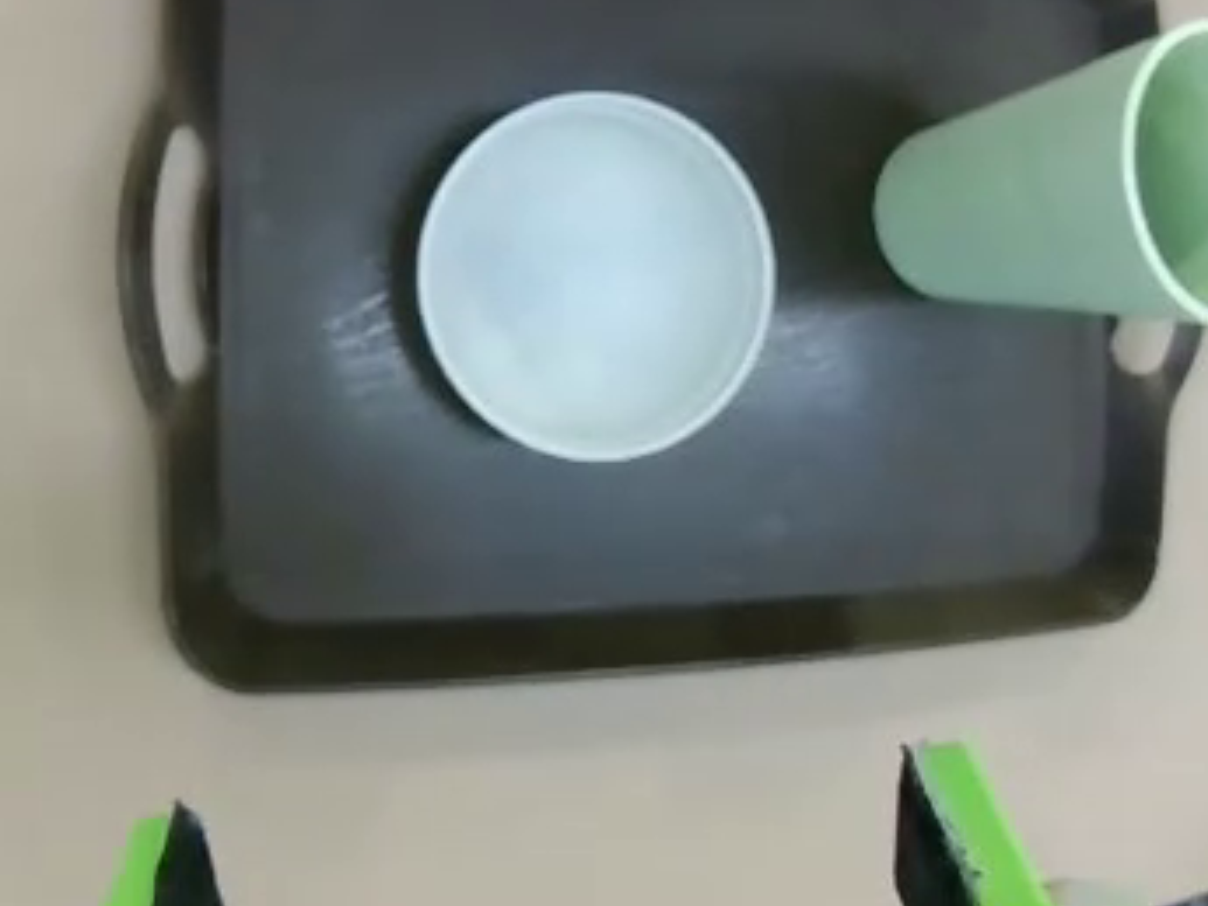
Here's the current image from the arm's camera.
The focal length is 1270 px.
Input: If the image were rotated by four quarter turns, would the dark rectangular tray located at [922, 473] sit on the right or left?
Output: Right
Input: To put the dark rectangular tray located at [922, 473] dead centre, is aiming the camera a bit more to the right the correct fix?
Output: Yes
